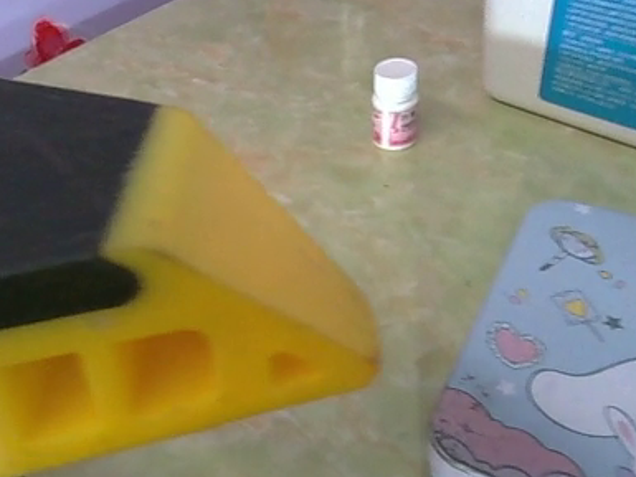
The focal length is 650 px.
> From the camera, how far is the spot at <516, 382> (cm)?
21.3
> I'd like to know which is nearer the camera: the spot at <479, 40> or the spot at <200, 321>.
spot at <200, 321>
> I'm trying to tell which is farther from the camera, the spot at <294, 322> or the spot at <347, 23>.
spot at <347, 23>
